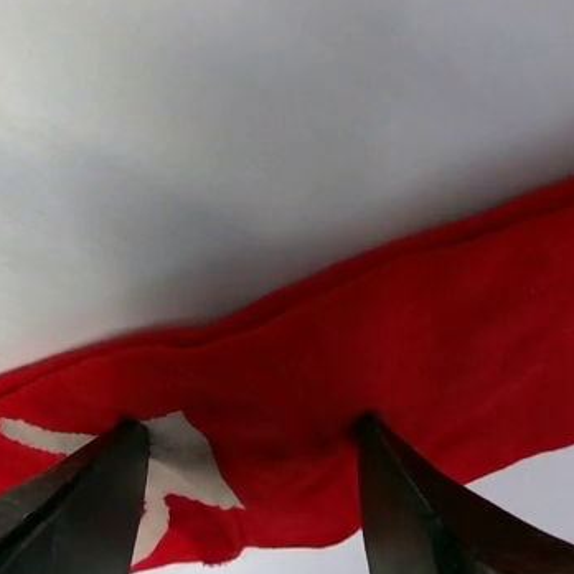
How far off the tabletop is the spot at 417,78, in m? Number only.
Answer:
0.000
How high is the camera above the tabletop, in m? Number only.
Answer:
0.082
